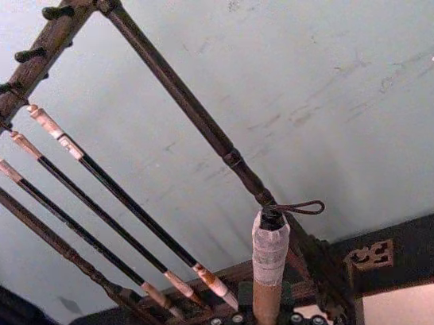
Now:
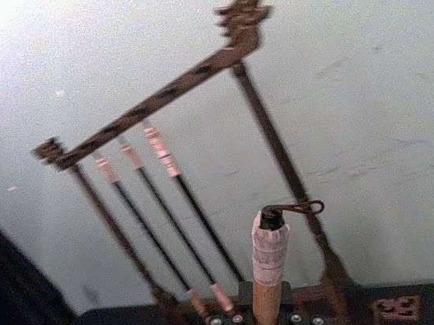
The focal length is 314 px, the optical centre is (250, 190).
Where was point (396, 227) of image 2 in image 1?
[356, 170]
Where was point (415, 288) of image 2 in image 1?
[389, 230]
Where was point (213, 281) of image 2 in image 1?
[164, 269]
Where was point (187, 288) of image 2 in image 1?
[141, 281]
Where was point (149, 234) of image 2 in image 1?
[80, 232]
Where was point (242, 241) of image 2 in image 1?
[202, 218]
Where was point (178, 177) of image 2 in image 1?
[85, 159]
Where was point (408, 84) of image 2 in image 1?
out of view
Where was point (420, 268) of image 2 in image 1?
[389, 208]
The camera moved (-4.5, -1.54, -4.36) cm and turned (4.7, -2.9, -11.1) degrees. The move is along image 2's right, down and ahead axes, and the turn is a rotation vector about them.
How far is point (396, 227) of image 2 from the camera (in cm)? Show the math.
Same point in image 1: (356, 170)
Lens distortion: small
With the camera's turn undone = (356, 170) rotated by (-4.7, 2.9, 11.1) degrees = (373, 218)
Parallax in x = 373 - 396 = -23 px
Pixels from centre = 373 - 250 = 123 px
Depth = (focal length × move right - pixels from centre × move ahead) / parallax = (314 × (-4.5) - 123 × (-4.36)) / (-23) = (-1413 - (-536.28)) / (-23) = -876.72 / (-23) = 38.1 cm
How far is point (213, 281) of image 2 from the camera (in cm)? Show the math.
Same point in image 1: (164, 269)
Lens distortion: small
With the camera's turn undone = (164, 269) rotated by (-4.7, 2.9, 11.1) degrees = (163, 279)
Parallax in x = 163 - 213 = -50 px
Pixels from centre = 163 - 250 = -87 px
Depth = (focal length × move right - pixels from centre × move ahead) / parallax = (314 × (-4.5) - (-87) × (-4.36)) / (-50) = (-1413 - 379.32) / (-50) = -1792.32 / (-50) = 35.8 cm
